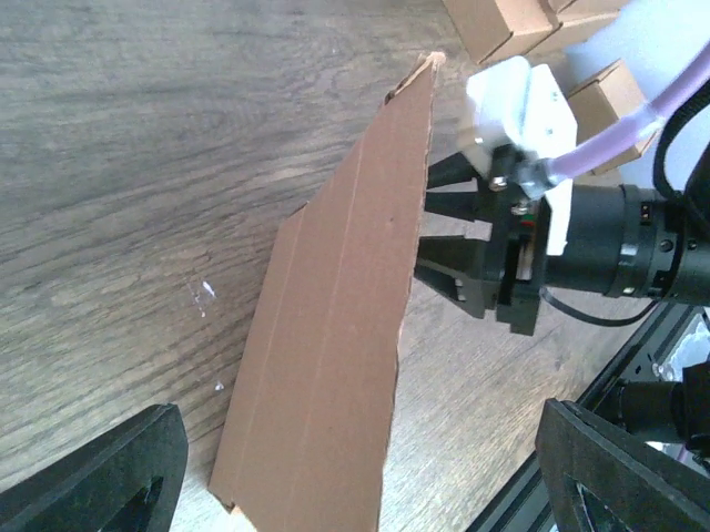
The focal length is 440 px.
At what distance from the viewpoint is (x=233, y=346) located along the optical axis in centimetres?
28.7

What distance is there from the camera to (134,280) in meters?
0.27

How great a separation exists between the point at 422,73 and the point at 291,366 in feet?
0.45

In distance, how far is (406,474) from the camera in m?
0.33

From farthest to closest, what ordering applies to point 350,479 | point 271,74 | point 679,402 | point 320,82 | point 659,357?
point 659,357, point 679,402, point 320,82, point 271,74, point 350,479

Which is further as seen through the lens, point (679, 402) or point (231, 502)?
point (679, 402)

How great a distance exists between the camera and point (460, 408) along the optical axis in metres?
0.38

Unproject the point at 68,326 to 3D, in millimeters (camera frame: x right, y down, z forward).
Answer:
(-164, 32, 242)

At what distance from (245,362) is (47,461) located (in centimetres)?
11.1

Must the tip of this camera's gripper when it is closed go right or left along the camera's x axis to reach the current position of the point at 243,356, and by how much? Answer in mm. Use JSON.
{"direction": "left", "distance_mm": 77}

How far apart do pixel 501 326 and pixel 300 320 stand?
277mm

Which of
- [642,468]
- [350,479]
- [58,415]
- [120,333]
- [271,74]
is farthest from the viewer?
[271,74]

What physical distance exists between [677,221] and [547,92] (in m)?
0.09

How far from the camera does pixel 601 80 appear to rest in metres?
0.53

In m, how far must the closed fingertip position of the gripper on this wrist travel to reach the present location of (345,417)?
0.05

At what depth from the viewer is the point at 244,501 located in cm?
19.8

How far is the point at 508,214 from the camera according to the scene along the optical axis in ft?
0.70

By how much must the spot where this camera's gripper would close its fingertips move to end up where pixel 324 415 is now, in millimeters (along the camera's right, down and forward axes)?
(-13, 17, 60)

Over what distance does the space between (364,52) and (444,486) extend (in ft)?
1.29

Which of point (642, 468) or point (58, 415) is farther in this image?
point (58, 415)

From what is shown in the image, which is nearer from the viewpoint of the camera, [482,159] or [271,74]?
[482,159]

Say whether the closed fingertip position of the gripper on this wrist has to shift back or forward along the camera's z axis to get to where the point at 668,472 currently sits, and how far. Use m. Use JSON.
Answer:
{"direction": "back", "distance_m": 0.035}

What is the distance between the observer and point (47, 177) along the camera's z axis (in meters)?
0.25

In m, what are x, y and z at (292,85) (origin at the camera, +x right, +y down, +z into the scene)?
(-0.056, -0.153, 0.361)

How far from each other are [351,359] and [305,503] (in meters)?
0.05

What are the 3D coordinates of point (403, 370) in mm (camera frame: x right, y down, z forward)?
(35, 82, 353)

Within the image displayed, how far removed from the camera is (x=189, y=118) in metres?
0.31
